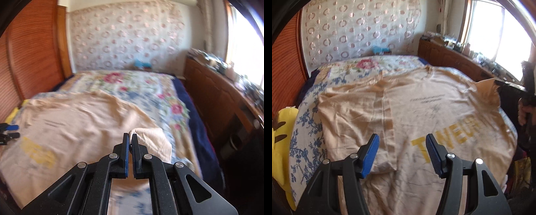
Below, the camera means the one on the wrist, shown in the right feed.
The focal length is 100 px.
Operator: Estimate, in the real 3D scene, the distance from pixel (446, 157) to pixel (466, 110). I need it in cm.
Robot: 21.6 cm
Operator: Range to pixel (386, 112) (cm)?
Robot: 19.5 cm
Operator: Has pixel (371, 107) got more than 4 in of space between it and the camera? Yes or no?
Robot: Yes
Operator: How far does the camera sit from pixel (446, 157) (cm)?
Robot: 7.0 cm
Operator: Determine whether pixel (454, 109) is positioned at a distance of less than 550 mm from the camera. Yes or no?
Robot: Yes
